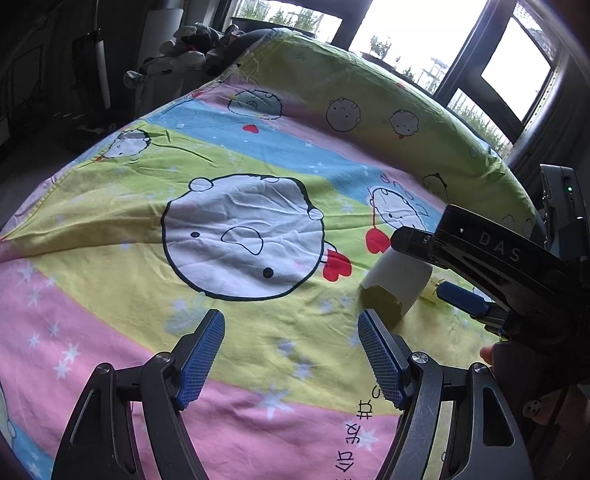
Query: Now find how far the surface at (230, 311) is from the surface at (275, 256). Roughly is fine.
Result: around 62mm
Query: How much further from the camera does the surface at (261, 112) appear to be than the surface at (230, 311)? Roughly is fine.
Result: around 211mm
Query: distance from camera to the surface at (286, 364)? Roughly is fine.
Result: around 141mm
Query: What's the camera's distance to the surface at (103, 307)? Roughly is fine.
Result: around 115mm
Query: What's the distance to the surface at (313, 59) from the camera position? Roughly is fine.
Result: around 365mm
